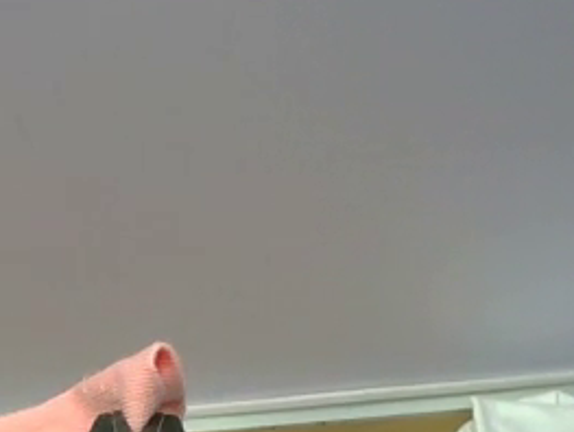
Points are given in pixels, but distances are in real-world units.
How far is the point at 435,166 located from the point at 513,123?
0.060 m

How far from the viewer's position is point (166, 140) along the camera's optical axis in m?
0.623

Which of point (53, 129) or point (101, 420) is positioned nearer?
point (101, 420)

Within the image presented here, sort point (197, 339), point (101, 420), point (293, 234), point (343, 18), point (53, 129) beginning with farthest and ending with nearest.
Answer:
point (197, 339)
point (293, 234)
point (53, 129)
point (343, 18)
point (101, 420)

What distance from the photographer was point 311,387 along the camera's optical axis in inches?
31.65

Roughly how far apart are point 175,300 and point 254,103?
0.669 feet

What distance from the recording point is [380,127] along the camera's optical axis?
0.621m

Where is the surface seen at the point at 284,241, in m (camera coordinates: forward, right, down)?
(0.687, -0.003, 0.021)

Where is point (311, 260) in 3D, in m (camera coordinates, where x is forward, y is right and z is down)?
(0.702, 0.018, 0.037)

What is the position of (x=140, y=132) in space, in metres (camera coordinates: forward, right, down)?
(0.616, -0.105, -0.059)

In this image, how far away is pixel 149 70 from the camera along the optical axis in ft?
1.920

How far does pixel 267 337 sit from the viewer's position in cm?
75.9

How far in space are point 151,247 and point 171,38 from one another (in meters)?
0.186

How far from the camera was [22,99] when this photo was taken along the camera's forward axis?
0.595 m

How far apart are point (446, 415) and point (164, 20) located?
42.1 centimetres

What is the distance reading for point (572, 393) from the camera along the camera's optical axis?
0.781m

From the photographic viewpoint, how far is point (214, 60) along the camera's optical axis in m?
0.582

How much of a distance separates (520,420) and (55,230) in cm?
41.0

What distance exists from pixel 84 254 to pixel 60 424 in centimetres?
54.8

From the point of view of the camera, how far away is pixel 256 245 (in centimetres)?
69.0

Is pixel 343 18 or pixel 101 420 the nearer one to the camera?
pixel 101 420

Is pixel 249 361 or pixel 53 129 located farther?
pixel 249 361

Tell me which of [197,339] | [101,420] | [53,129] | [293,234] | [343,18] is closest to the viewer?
[101,420]
